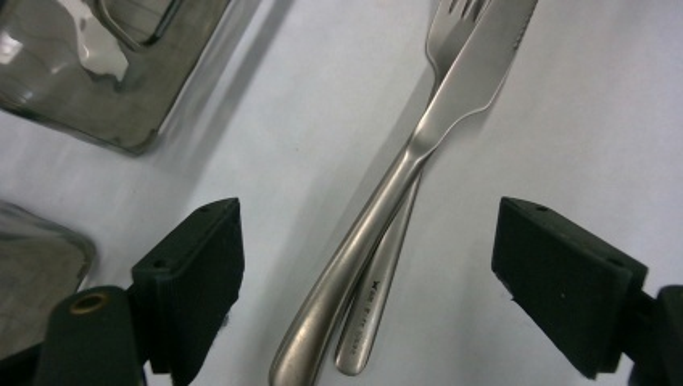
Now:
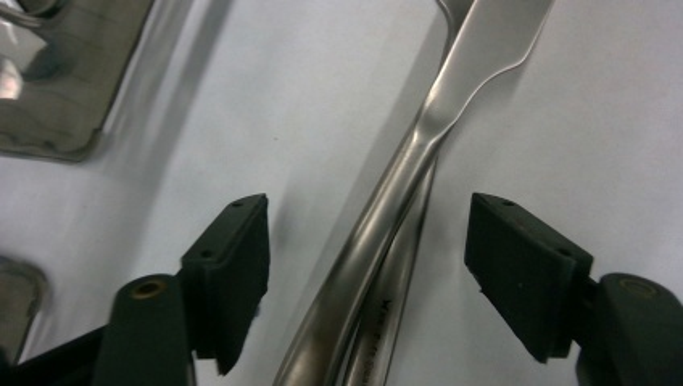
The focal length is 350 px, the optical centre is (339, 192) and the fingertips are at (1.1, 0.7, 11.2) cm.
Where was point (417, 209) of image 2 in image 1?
[404, 212]
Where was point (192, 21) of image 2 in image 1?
[238, 53]
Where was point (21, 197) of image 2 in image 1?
[82, 179]
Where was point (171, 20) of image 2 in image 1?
[222, 50]
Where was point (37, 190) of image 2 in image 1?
[97, 175]
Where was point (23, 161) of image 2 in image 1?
[90, 151]
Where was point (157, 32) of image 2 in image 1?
[210, 59]
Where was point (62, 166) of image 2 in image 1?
[121, 157]
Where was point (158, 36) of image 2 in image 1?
[211, 61]
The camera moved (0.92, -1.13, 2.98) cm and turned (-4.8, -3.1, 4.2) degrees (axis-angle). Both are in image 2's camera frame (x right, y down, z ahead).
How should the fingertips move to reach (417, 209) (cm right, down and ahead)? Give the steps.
Same point in image 1: (404, 212)
Lens distortion: small
Corrected for the turn = (404, 212) rotated by (4.8, 3.1, -4.2) degrees = (424, 177)
Shift in y = 177 - 209 = -32 px
Pixels from centre = 177 - 192 = -15 px
Depth = (focal length * move down - pixels from centre * move ahead) / shift = (350 * (-1.13) - (-15) * 2.98) / (-32) = (-395.5 - (-44.7)) / (-32) = -350.8 / (-32) = 11.0 cm
Right of the camera = (x - centre x) * depth / focal length = (417 - 339) * 11.0 / 350 = 2.5 cm
Down from the camera = (y - centre y) * depth / focal length = (209 - 192) * 11.0 / 350 = 0.5 cm
Offset = (right, down, depth) - fingertips = (2.5, 0.5, 11.0) - (1.1, 0.7, 11.2) = (1.4, -0.2, -0.2) cm
Between the fingers? yes
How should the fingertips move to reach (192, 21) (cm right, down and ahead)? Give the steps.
Same point in image 1: (238, 53)
Lens distortion: small
Corrected for the turn = (238, 53) rotated by (4.8, 3.1, -4.2) degrees = (244, 28)
Shift in x = 244 - 192 = 52 px
Pixels from centre = 244 - 339 = -95 px
Depth = (focal length * move right - pixels from centre * move ahead) / shift = (350 * 0.92 - (-95) * 2.98) / 52 = (322 - (-283.1)) / 52 = 605.1 / 52 = 11.6 cm
Right of the camera = (x - centre x) * depth / focal length = (192 - 339) * 11.6 / 350 = -4.9 cm
Down from the camera = (y - centre y) * depth / focal length = (21 - 192) * 11.6 / 350 = -5.7 cm
Offset = (right, down, depth) - fingertips = (-4.9, -5.7, 11.6) - (1.1, 0.7, 11.2) = (-6.0, -6.4, 0.4) cm
Between the fingers? no
